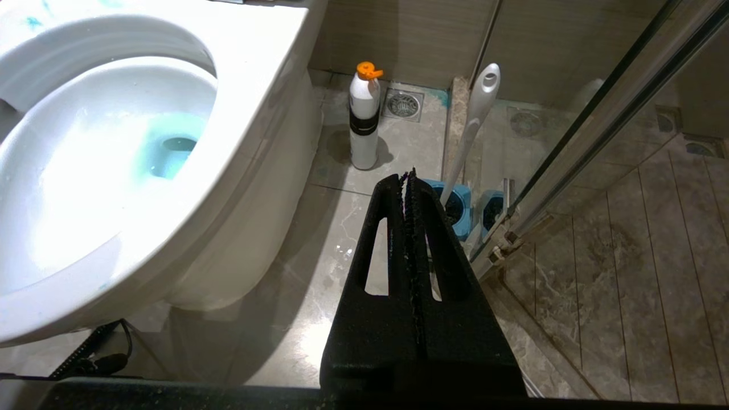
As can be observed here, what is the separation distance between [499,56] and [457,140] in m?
0.21

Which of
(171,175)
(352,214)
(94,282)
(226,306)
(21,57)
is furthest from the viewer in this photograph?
(352,214)

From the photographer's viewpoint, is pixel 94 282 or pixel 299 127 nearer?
pixel 94 282

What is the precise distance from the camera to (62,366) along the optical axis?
1.934ft

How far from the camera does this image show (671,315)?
705mm

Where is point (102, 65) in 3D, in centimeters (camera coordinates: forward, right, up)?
(52.2, -38.0, 20.1)

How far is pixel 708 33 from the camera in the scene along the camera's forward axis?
19.2cm

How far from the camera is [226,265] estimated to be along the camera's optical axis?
62.6 cm

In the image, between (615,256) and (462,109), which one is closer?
(615,256)

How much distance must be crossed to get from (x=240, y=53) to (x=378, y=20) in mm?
499

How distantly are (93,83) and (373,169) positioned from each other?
0.54m

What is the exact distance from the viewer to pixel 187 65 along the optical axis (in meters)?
0.53

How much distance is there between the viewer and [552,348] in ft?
2.21

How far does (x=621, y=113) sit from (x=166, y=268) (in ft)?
1.36

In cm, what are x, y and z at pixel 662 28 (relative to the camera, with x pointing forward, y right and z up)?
(21.0, 17.1, 10.2)

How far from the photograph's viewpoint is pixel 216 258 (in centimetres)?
58.8

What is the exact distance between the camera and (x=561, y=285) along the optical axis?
2.418 feet

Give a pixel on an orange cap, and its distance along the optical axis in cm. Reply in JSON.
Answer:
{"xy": [366, 70], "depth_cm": 64.5}
